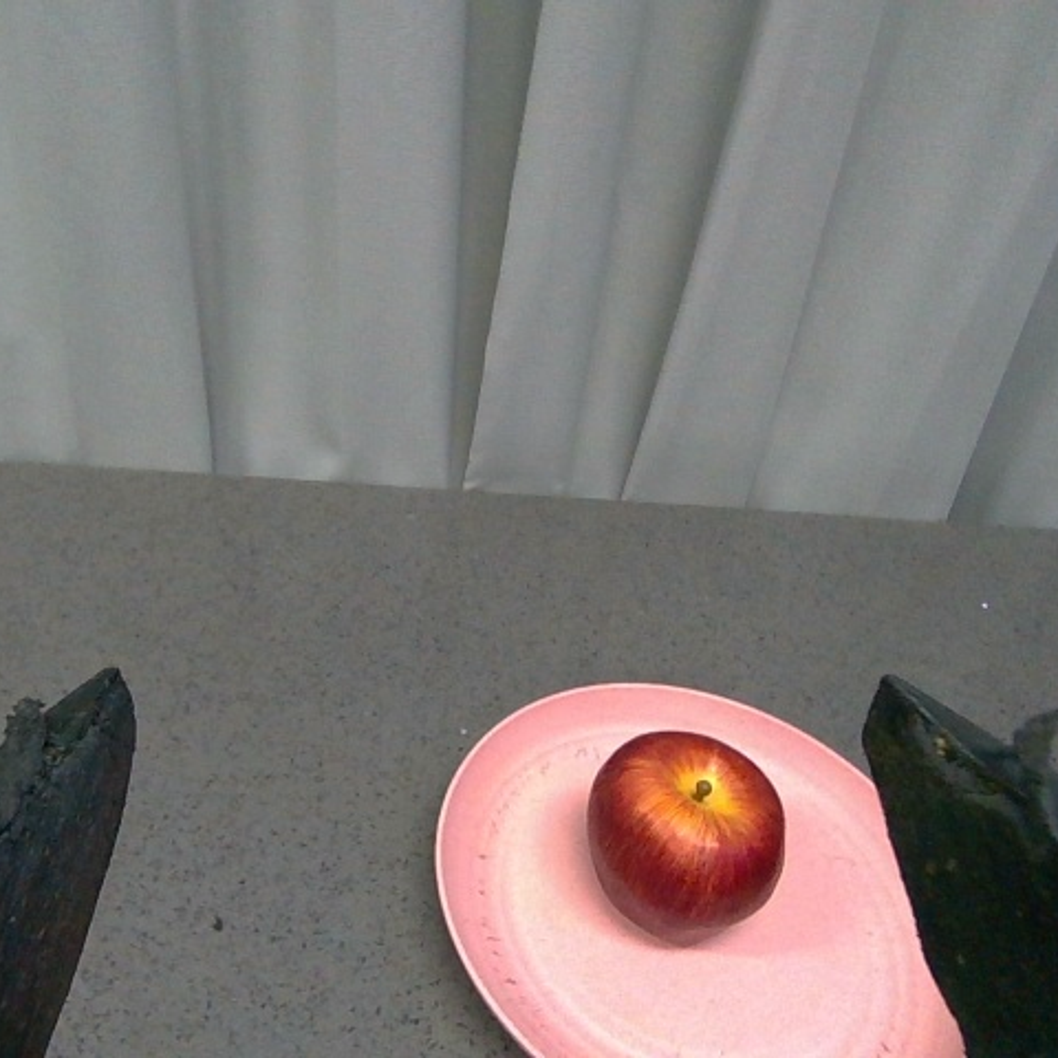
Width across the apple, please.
approximately 0.078 metres
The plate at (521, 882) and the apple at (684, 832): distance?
approximately 0.086 metres
